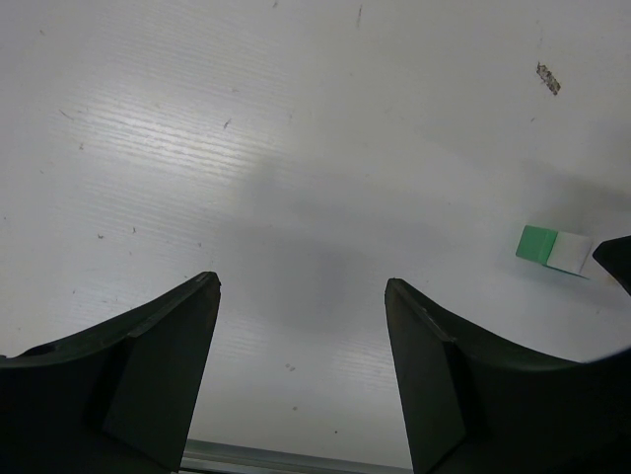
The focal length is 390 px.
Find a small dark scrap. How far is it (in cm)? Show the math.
Position in the image: (544, 73)
Endpoints: (537, 65), (558, 91)
Apparent size = sqrt((558 - 537)^2 + (91 - 65)^2) = 33 px
Actual size: about 3.0 cm
Depth = focal length * actual size / apparent size = 390 * 3.0 / 33 = 35.5 cm
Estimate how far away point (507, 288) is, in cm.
36.0
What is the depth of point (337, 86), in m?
0.307
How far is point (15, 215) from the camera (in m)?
0.288
